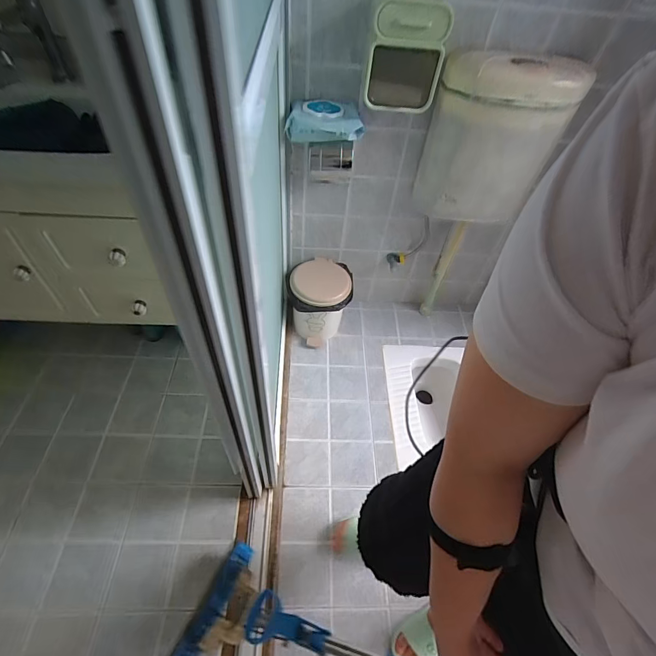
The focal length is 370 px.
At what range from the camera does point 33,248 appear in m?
0.82

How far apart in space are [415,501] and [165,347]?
1.08m

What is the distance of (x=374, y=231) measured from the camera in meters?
1.33

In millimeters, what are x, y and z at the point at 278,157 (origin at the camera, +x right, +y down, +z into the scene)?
(-138, -473, 1024)

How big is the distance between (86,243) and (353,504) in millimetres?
976

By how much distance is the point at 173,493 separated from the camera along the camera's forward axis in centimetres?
106.9

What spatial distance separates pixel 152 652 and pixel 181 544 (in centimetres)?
21.8

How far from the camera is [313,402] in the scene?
1292 millimetres

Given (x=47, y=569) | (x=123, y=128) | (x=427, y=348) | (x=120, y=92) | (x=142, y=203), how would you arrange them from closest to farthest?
(x=120, y=92), (x=123, y=128), (x=142, y=203), (x=47, y=569), (x=427, y=348)

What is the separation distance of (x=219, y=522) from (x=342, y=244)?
983 mm

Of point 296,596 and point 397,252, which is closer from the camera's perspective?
point 296,596

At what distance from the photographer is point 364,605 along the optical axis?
93.8cm

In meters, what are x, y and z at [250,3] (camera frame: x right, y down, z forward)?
(-0.133, -0.557, 0.632)

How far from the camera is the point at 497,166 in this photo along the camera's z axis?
102.5 centimetres

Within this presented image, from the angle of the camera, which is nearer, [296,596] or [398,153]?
[296,596]

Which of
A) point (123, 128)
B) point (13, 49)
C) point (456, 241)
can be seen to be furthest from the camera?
point (456, 241)

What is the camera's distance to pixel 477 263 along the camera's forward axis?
1428 millimetres

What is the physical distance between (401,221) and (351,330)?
46.3 cm

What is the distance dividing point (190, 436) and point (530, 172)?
1301 mm

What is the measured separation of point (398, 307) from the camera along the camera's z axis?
1.60m

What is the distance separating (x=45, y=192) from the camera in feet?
2.43

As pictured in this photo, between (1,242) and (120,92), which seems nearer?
(120,92)

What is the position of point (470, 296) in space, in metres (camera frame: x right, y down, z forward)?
(0.594, -0.132, 1.541)
